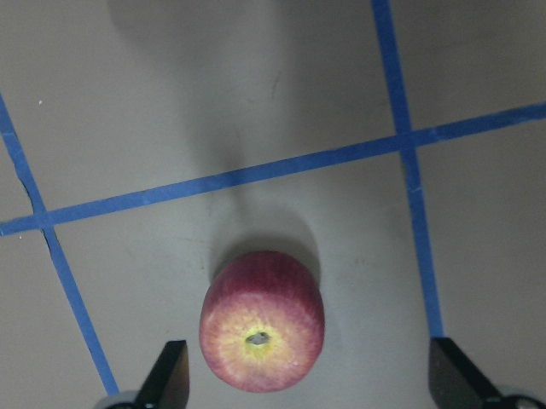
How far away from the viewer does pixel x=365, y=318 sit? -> The depth is 10.7 in.
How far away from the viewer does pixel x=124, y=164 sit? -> The depth is 9.7 in.
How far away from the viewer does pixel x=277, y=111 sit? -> The depth is 9.3 in.
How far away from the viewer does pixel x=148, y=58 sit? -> The depth is 9.0 in.
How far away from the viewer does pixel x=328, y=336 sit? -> The depth is 10.9 in.
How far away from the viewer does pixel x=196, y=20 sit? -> The depth is 8.8 in.
